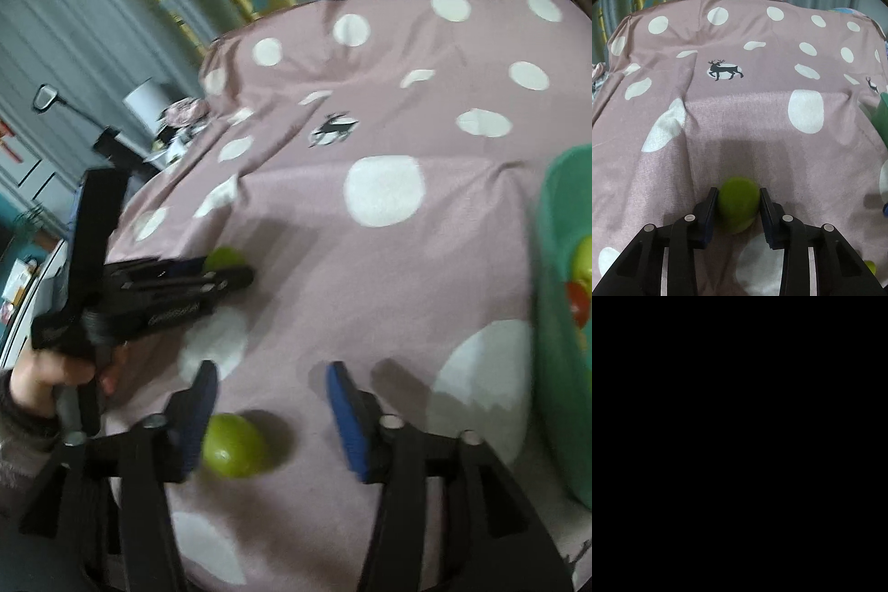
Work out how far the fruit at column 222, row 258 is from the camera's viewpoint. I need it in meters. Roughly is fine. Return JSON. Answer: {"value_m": 0.24}
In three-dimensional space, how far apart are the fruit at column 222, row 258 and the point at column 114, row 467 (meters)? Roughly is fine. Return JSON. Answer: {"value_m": 0.20}
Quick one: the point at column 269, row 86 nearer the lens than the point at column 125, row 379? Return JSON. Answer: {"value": false}
